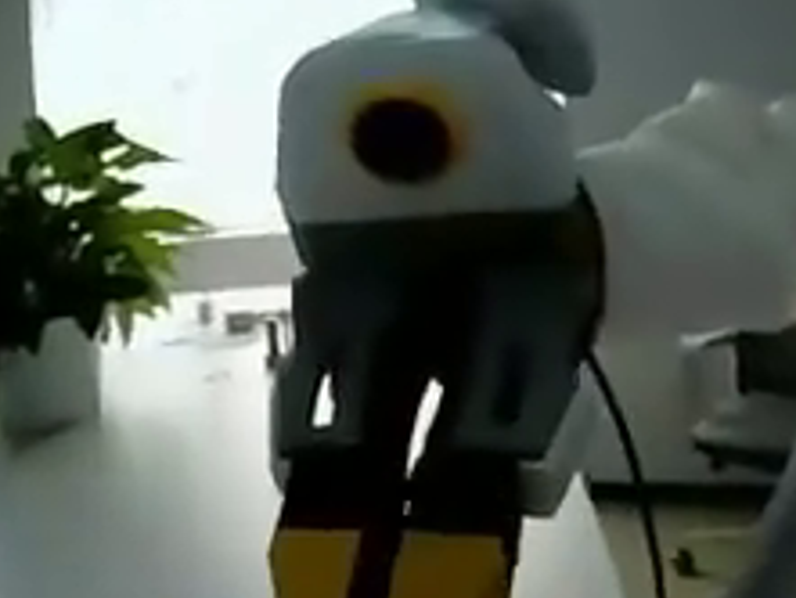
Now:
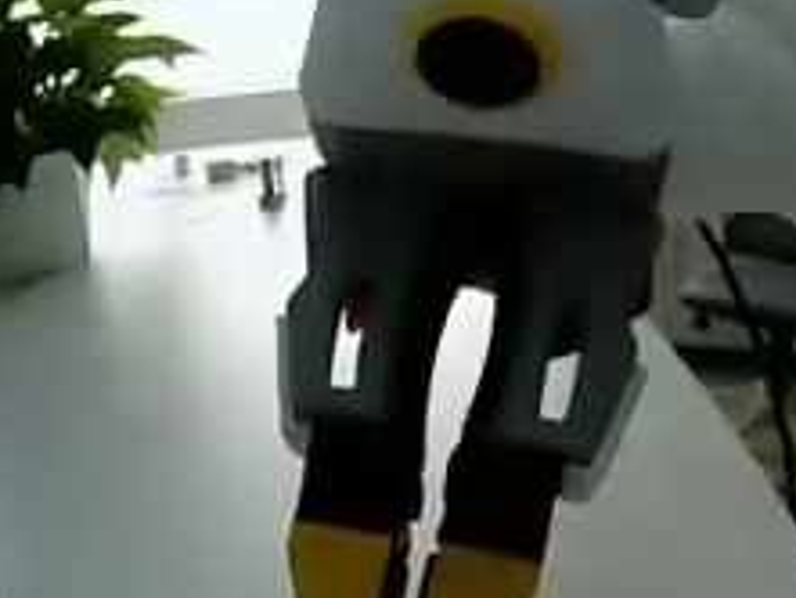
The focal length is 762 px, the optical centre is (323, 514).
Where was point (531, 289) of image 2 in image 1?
moved
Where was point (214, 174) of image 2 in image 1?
[231, 324]
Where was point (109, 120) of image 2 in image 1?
[116, 288]
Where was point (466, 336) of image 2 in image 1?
hidden
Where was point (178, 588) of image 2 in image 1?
out of view
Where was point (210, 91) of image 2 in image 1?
[245, 230]
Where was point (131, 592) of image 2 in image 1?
out of view
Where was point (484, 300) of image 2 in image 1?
hidden
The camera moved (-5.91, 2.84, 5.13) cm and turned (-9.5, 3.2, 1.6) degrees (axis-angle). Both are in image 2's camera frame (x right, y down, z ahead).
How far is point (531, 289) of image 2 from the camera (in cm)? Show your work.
Match in image 1: it moved, so can't triangulate
Depth by eye ≈ 15.1 cm
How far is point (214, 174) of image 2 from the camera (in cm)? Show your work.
Match in image 1: (231, 324)
Lens distortion: too large to triangulate
Depth by eye ≈ 120.8 cm
